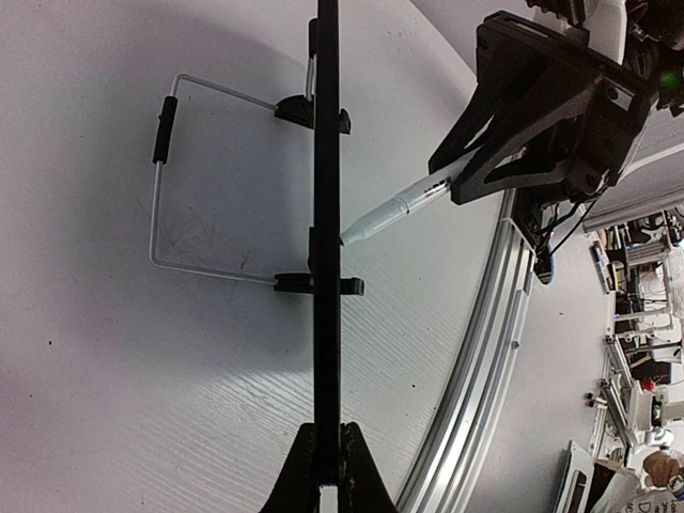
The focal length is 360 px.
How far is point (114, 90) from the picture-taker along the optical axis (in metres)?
0.236

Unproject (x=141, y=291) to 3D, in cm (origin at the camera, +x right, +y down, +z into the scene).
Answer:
(-12.9, 2.8, 22.3)

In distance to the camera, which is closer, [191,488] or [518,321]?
[191,488]

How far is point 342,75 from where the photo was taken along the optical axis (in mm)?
380

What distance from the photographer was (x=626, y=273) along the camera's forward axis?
1284mm

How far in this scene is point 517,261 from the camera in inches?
18.99

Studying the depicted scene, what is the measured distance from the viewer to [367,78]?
40.4 cm

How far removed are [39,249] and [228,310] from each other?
143 millimetres

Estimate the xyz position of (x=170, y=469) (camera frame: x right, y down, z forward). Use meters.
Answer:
(-0.111, 0.150, 0.201)

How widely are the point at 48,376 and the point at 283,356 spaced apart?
0.173m

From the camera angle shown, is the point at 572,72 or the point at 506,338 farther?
the point at 506,338

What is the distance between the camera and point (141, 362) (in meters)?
0.211

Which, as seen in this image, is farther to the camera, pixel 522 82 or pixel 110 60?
pixel 110 60

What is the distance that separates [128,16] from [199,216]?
0.689 feet

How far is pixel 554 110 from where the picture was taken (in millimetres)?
126

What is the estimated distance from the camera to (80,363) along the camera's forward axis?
188 mm

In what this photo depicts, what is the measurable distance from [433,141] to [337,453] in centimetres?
43.5

